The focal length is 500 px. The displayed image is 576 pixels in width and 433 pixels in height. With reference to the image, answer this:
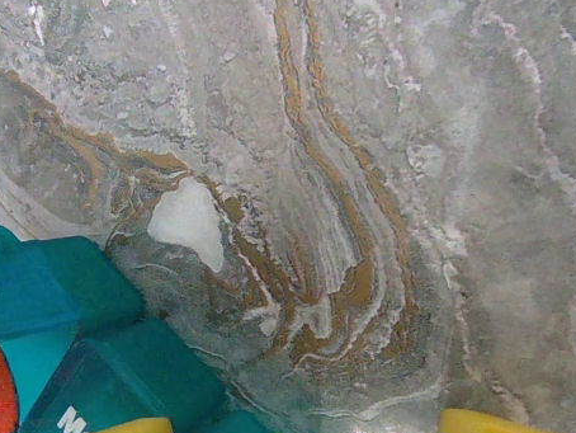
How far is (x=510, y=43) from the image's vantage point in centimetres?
8.2

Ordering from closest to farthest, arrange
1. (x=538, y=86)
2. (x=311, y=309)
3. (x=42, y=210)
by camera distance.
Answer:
(x=538, y=86)
(x=311, y=309)
(x=42, y=210)

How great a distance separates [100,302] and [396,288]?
62 millimetres

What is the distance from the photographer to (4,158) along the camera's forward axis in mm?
136

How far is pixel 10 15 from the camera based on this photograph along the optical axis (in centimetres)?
12.9

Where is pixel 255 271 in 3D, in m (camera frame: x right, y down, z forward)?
(-0.007, 0.012, 0.107)

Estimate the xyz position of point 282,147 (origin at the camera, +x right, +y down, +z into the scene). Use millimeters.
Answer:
(-1, -14, 101)

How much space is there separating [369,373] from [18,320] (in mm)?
66

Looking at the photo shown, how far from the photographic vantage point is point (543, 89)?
0.265 feet

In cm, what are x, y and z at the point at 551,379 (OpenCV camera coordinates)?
(4.6, 2.8, 8.4)

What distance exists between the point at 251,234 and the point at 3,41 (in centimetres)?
8.6

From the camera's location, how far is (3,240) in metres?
0.099

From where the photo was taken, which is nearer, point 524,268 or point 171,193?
point 524,268

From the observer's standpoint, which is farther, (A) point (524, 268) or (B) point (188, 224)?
(B) point (188, 224)

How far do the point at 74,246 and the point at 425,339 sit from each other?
80 mm

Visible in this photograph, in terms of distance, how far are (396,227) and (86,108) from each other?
80 mm

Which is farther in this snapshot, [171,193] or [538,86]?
[171,193]

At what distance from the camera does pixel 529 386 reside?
3.36 inches

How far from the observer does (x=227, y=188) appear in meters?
0.108

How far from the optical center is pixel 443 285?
9.0cm

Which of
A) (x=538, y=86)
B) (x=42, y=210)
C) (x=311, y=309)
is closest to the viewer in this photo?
(x=538, y=86)

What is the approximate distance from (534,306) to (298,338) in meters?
0.046

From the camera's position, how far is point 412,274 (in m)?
0.092
